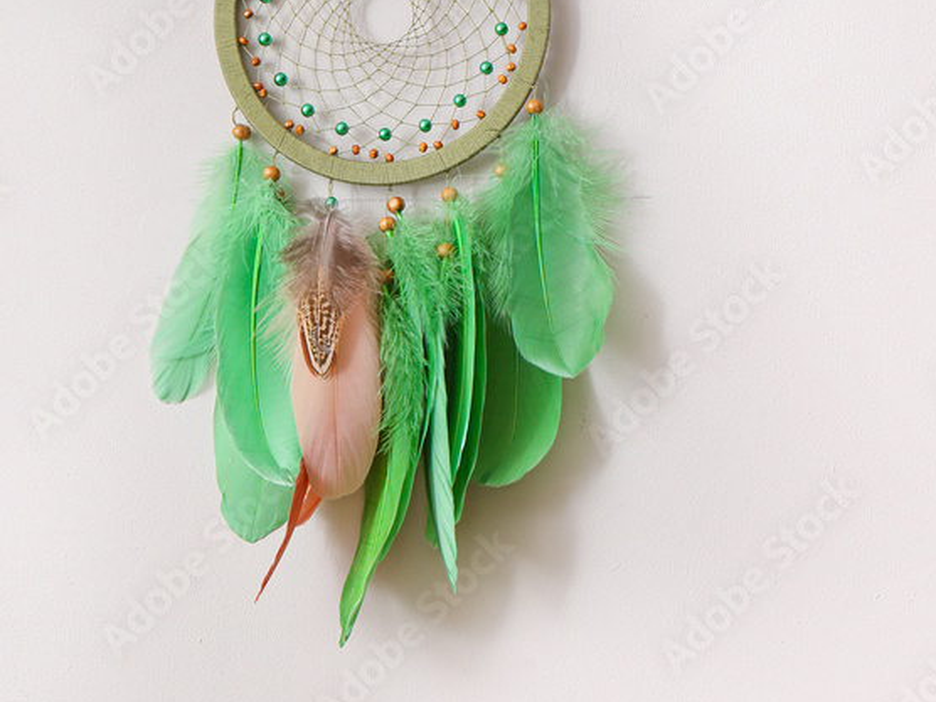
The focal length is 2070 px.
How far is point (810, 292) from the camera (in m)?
1.043
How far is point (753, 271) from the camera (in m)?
1.045
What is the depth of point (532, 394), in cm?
102.6
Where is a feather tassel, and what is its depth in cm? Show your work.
Pixel: (256, 339)
Opposite edges: (253, 191), (266, 480)
Size in the image = sqrt((266 - 253)**2 + (480 - 191)**2) = 289 px
True size ~ 14.2 cm
Depth = focal length * true size / size in the image = 2070 * 14.2 / 289 = 101.7 cm
